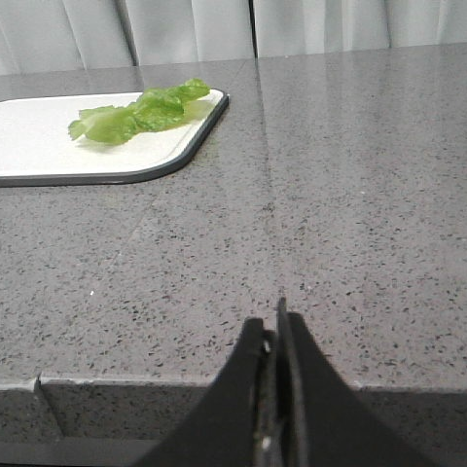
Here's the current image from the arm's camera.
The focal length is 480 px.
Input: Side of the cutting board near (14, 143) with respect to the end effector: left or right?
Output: Left.
